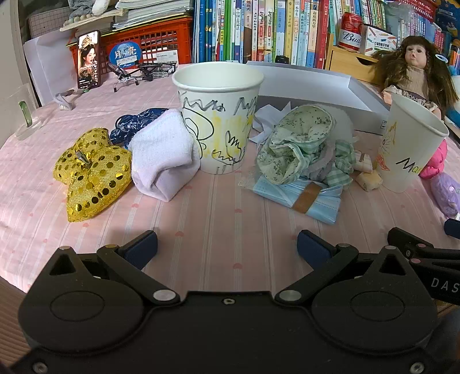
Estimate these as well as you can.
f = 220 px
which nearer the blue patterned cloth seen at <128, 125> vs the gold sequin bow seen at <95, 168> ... gold sequin bow
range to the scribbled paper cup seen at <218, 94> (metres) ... 0.14
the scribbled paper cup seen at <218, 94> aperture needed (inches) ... 2
